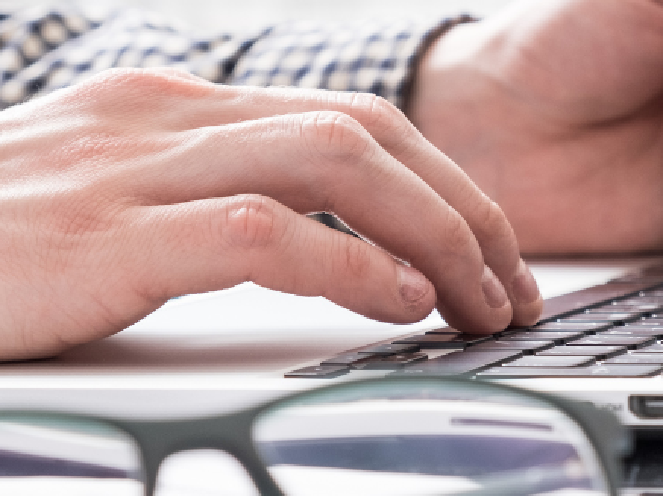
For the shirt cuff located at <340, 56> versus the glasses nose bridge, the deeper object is the shirt cuff.
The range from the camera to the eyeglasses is 14.9 inches.
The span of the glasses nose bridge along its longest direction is 0.7 inches.
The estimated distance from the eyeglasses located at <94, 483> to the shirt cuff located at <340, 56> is 15.9 inches.
